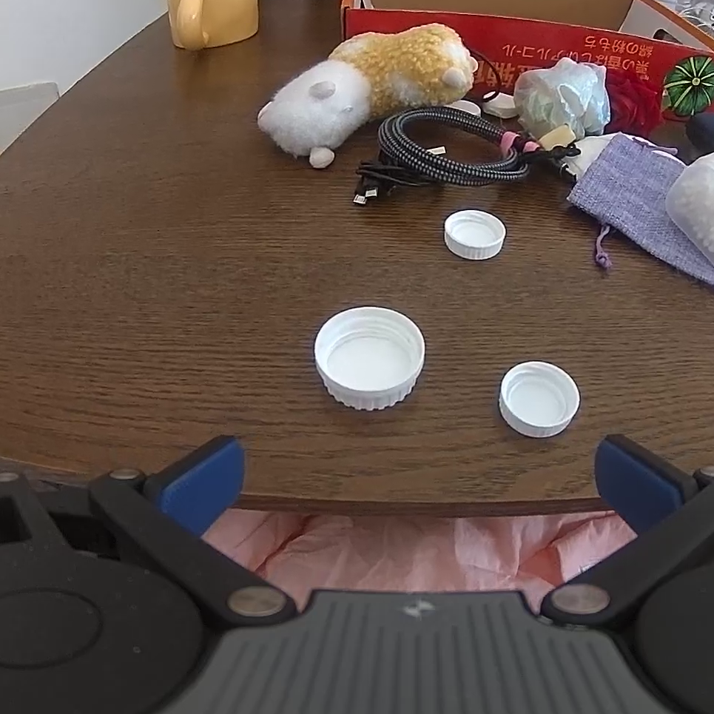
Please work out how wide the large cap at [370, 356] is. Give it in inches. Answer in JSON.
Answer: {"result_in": 1.6}
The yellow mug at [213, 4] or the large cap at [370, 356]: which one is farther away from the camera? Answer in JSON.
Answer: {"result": "yellow mug"}
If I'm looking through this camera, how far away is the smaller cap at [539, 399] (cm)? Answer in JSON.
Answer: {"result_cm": 20.5}
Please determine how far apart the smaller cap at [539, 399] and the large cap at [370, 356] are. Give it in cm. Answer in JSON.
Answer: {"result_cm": 6.6}
